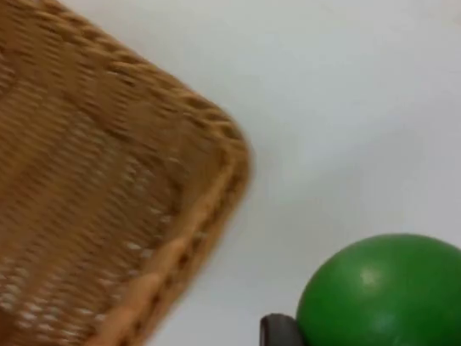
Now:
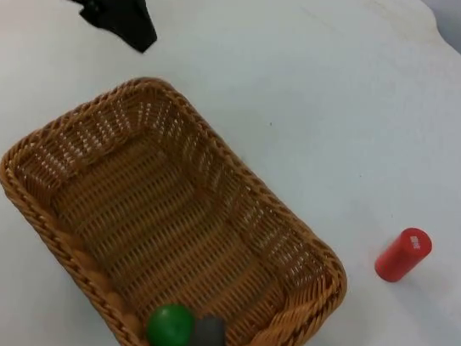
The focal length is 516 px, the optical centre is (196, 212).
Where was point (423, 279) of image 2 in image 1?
out of view
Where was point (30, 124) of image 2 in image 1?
out of view
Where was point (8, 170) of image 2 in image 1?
out of view
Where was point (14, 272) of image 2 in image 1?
out of view
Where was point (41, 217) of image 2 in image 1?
out of view
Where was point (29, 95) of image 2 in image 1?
out of view
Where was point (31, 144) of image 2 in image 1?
out of view
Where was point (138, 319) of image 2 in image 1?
out of view
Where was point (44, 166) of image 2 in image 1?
out of view
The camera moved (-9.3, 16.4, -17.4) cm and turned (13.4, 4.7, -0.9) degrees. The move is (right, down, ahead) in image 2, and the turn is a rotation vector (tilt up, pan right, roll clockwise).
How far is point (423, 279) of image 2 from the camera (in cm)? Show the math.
In image 1: out of view, so can't triangulate
Depth ≈ 51.2 cm
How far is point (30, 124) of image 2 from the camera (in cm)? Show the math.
In image 1: out of view, so can't triangulate
Depth ≈ 56.4 cm
